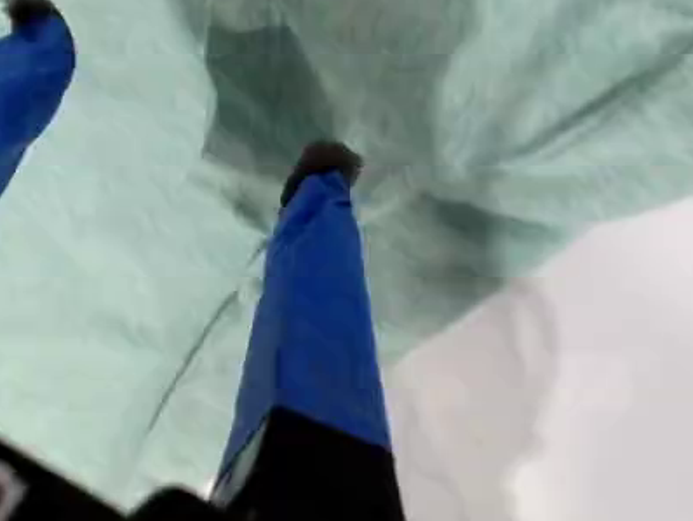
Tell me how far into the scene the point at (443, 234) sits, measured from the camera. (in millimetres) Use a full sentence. The camera sees the point at (443, 234) at a depth of 225 mm.
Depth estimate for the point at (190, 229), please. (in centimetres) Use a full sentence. From where the picture was taken, the point at (190, 229) is about 25.2 cm away.
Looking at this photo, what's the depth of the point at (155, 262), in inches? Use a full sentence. The camera sees the point at (155, 262) at a depth of 10.3 in.
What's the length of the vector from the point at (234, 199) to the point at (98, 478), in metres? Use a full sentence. From the point at (234, 199) to the point at (98, 478) it is 0.151 m.
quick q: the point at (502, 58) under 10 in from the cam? yes
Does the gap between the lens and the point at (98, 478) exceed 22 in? no
